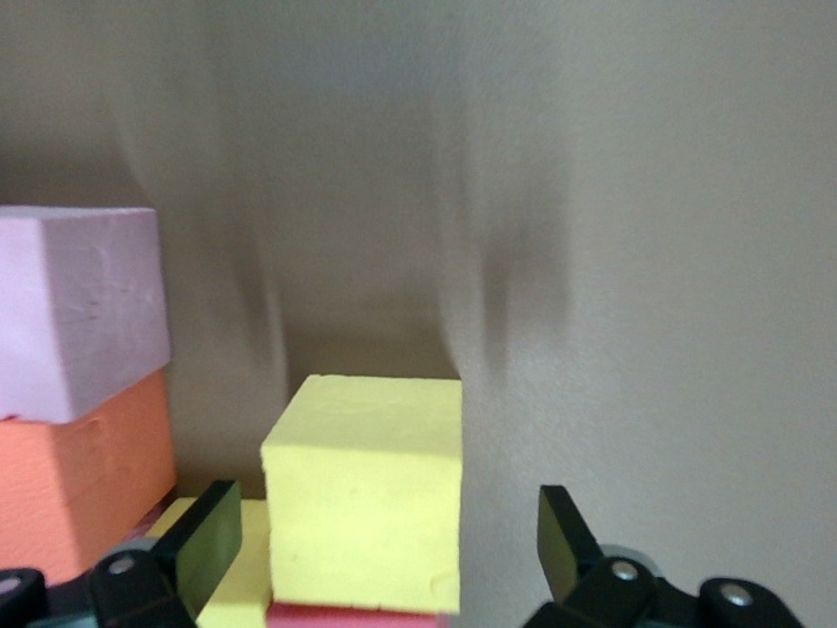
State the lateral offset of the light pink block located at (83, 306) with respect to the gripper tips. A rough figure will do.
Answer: 10 centimeters to the left
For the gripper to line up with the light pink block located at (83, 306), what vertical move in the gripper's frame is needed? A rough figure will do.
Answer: 7 centimeters up
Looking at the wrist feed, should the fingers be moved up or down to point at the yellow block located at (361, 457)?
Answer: up
